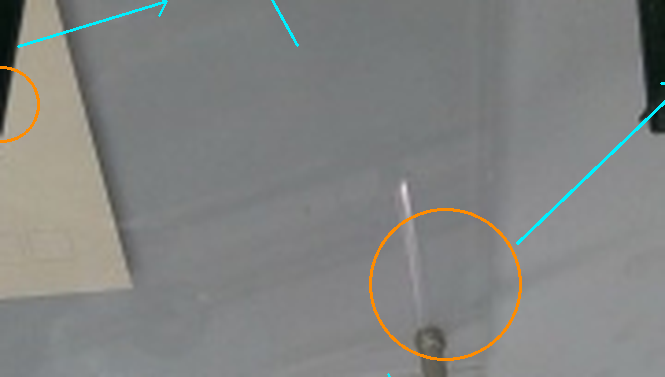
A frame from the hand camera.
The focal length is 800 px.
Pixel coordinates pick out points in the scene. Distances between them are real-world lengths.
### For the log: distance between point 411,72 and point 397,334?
Around 3.0 inches.

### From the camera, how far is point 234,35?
Around 6.1 inches.

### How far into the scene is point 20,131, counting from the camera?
Around 6.5 inches.

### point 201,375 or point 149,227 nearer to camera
Point 149,227.

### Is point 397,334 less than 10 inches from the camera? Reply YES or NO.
YES.

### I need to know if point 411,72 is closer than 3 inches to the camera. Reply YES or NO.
NO.

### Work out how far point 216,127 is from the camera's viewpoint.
Around 6.6 inches.

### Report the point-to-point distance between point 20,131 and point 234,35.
Around 1.9 inches.

